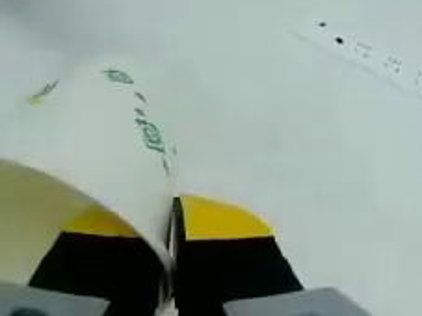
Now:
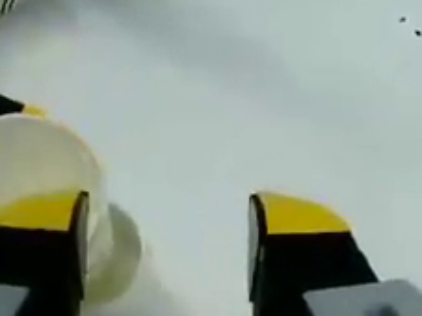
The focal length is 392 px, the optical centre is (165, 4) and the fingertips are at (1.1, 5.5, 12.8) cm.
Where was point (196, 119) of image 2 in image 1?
[70, 123]
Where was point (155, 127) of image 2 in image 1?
[24, 128]
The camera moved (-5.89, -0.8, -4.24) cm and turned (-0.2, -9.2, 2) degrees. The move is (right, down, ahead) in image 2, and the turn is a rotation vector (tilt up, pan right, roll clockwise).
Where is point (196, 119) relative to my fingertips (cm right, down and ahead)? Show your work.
Same point in image 1: (70, 123)
Lens distortion: too large to triangulate
Depth ~ 38.8 cm
Right of the camera ~ 3.2 cm
Down from the camera ~ 11.8 cm
Offset = (right, down, depth) - fingertips = (3.2, 11.8, 38.8) - (1.1, 5.5, 12.8) = (2.1, 6.3, 26.0) cm
Between the fingers? no
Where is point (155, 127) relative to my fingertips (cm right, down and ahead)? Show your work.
Same point in image 1: (24, 128)
Lens distortion: too large to triangulate
Depth ~ 38.6 cm
Right of the camera ~ -1.0 cm
Down from the camera ~ 12.5 cm
Offset = (right, down, depth) - fingertips = (-1.0, 12.5, 38.6) - (1.1, 5.5, 12.8) = (-2.1, 7.0, 25.8) cm
Between the fingers? no
